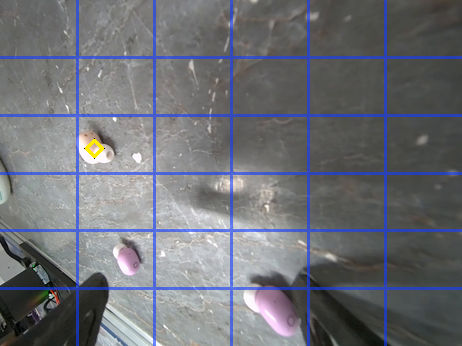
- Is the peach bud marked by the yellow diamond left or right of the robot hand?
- To line up with the peach bud marked by the yellow diamond, the gripper must shift left.
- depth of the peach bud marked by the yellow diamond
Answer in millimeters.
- From the lens, the peach bud marked by the yellow diamond is about 133 mm away.
